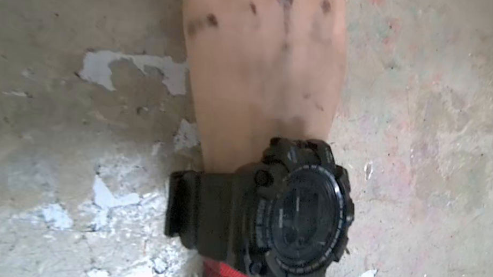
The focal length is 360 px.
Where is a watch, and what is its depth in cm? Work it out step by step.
Position in the image: (288, 218)
Endpoints: (166, 208), (353, 219)
Span in pixels = sqrt((353 - 166)^2 + (219 - 208)^2) = 187 px
Real span ≈ 7.5 cm
Distance from the camera = focal length * real span / span in pixels = 360 * 7.5 / 187 = 14.4 cm
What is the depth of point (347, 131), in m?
0.221
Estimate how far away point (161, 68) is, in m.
0.176
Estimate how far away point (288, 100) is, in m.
0.158
